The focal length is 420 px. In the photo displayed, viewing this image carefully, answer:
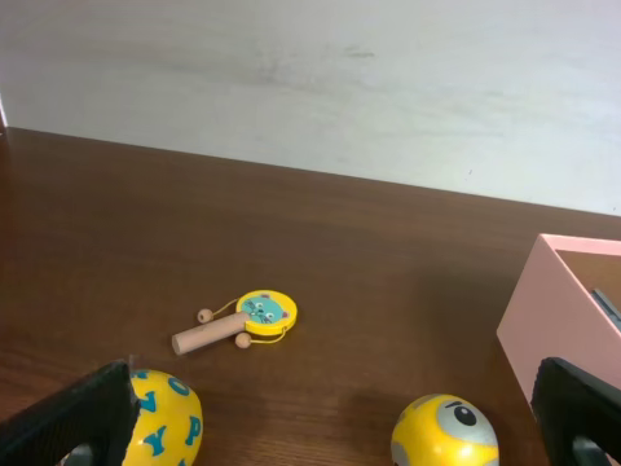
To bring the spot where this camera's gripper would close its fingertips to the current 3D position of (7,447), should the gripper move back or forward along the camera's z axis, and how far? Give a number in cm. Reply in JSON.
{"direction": "back", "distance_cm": 3.2}

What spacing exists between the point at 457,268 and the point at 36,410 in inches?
16.58

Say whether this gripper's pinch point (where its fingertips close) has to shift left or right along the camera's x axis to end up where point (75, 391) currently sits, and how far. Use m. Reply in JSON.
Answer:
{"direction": "left", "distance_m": 0.049}

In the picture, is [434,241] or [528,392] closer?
[528,392]

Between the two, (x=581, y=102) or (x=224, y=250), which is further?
(x=581, y=102)

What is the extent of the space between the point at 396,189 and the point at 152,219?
1.069ft

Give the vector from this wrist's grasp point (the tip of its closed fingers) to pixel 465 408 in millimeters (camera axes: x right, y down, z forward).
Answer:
(79, 62, 128)

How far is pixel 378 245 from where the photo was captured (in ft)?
1.531

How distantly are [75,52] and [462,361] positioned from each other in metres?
0.628

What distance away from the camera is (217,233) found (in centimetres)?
46.0

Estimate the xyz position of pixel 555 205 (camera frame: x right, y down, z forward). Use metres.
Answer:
(0.363, -0.041, 0.596)

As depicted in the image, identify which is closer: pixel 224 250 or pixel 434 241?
pixel 224 250

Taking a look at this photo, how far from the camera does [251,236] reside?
1.511 ft

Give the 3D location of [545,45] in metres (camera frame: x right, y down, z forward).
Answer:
(0.291, -0.232, 0.498)

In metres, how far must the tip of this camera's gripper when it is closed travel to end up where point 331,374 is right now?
0.225

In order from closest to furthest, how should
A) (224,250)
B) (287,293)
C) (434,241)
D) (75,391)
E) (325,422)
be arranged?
(75,391), (325,422), (287,293), (224,250), (434,241)

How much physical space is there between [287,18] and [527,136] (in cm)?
35.4

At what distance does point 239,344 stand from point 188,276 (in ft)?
0.341

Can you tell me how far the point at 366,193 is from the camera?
581mm

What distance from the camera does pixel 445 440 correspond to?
0.686 feet

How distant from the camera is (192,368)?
0.999 ft

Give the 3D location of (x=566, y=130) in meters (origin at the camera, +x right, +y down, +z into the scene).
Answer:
(0.346, -0.139, 0.543)

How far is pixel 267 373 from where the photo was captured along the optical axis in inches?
12.02

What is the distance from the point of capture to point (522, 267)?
1.480 ft

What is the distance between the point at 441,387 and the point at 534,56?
0.433 meters

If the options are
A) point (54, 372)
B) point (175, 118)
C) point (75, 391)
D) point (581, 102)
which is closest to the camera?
point (75, 391)

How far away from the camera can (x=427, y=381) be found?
1.011 feet
